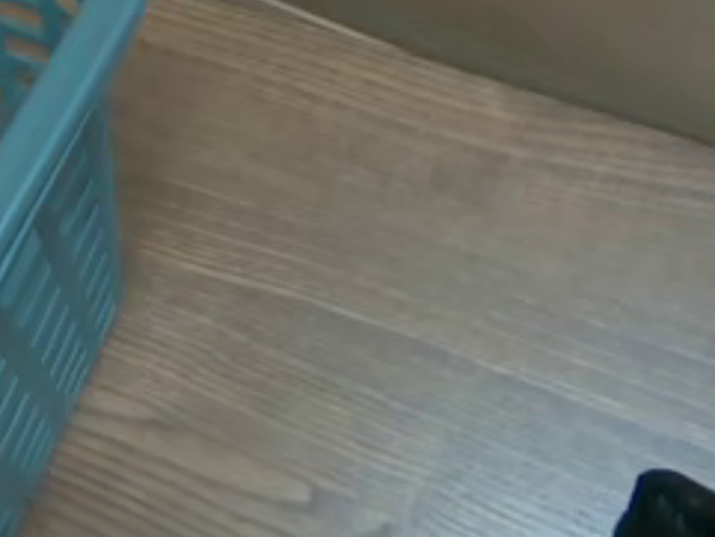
pixel (x=609, y=22) observed depth (millimeters)	525
pixel (x=354, y=155) depth (from camera) (millimeters)	556
pixel (x=419, y=176) camera range (millimeters)	554
depth of pixel (x=666, y=339) (millimeters)	527
estimated depth of pixel (x=562, y=375) (millimeters)	517
